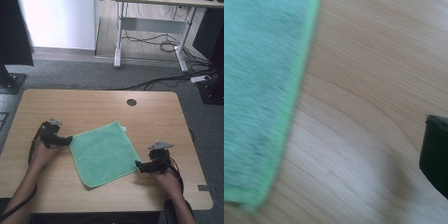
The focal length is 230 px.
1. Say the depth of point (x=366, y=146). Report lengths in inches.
4.8
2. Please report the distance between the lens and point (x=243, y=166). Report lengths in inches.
4.2
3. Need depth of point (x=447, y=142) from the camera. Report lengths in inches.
3.3
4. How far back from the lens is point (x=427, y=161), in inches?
3.7
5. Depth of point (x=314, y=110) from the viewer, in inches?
4.9
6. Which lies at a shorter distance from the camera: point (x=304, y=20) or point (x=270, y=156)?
point (x=270, y=156)
